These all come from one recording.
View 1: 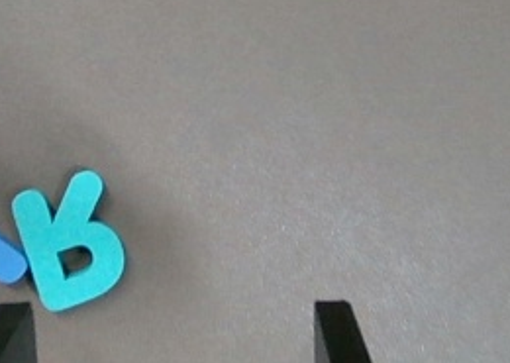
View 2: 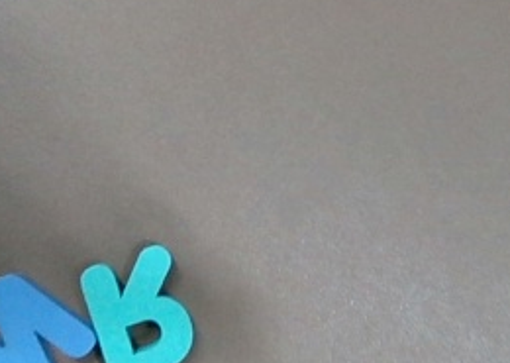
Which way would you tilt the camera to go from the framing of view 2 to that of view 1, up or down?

Down

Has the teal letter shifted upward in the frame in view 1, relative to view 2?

Yes

